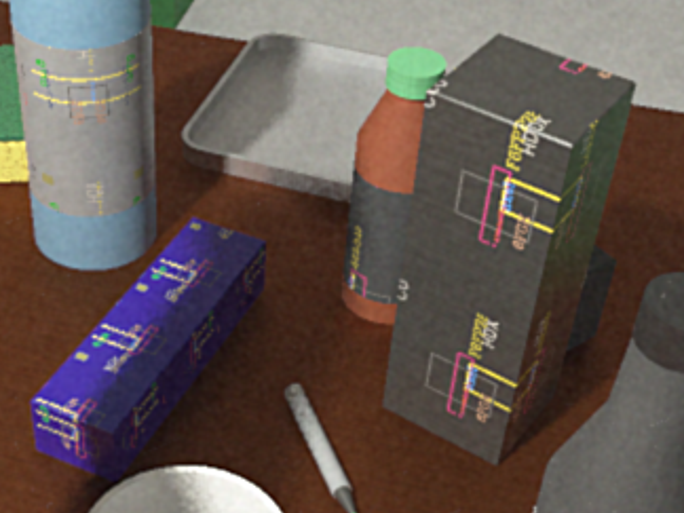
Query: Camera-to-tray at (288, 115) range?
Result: Maybe 0.914 metres.
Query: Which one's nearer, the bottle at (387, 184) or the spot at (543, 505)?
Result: The spot at (543, 505), by the look of it.
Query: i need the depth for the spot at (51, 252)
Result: Looks like 0.773 metres.
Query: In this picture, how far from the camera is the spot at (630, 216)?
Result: 0.853 metres from the camera.
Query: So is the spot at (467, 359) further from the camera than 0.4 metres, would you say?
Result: Yes.
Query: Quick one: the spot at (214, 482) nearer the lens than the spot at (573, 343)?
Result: Yes.
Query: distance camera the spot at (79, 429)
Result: Roughly 0.629 metres.
